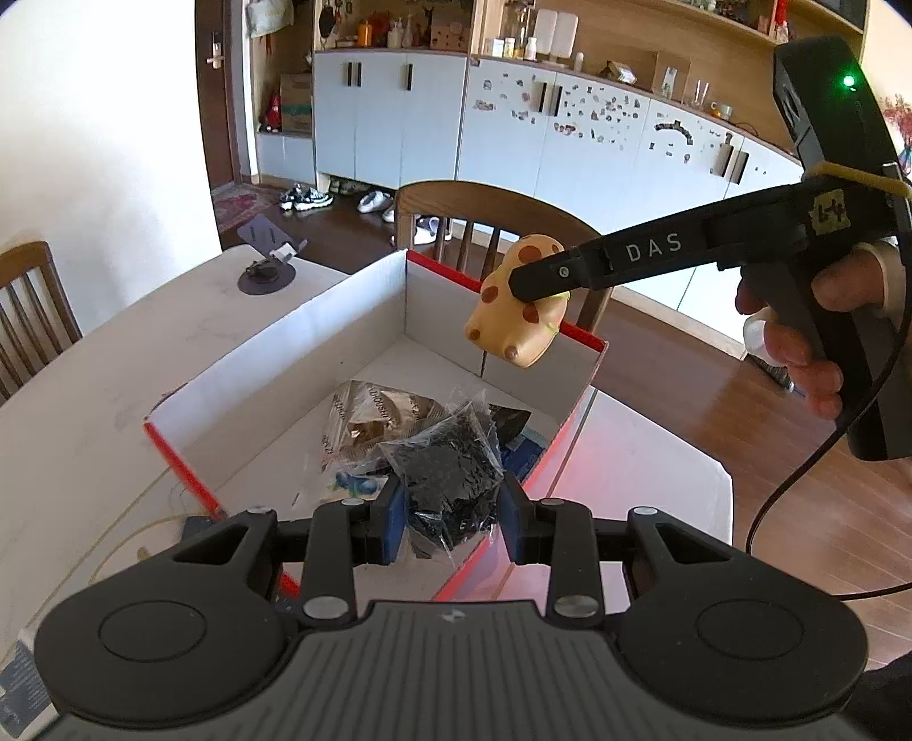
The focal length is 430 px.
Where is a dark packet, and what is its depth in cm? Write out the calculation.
Position in the image: (513, 419)
Edge pixels: (503, 447), (510, 408)
Apparent size = sqrt((510 - 503)**2 + (447 - 408)**2) = 40 px
True size ~ 3.4 cm
Depth = focal length * true size / apparent size = 430 * 3.4 / 40 = 36.5 cm
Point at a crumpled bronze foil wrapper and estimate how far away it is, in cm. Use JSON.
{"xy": [388, 410], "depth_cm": 33.7}
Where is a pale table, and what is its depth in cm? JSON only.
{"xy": [86, 387], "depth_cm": 36.3}
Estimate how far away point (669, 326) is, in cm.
186.4
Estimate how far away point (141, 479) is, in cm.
30.5
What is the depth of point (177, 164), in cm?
92.9
